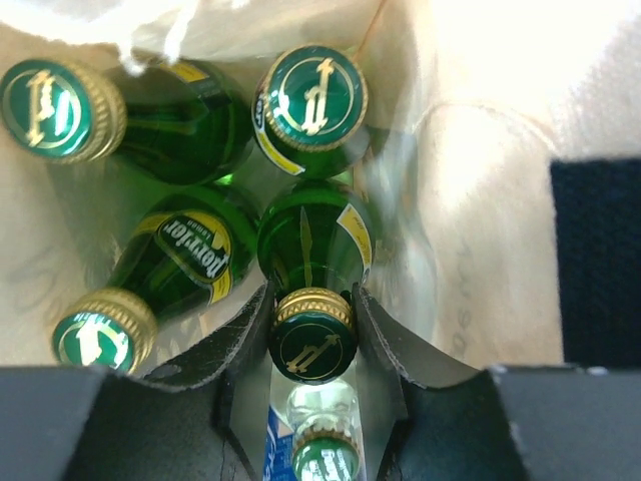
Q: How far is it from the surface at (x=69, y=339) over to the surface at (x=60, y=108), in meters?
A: 0.065 m
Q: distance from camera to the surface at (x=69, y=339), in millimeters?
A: 115 mm
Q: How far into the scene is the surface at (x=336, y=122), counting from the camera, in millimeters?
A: 101 mm
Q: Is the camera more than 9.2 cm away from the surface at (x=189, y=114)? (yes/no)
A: Yes
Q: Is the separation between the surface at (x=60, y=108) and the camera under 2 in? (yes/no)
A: No
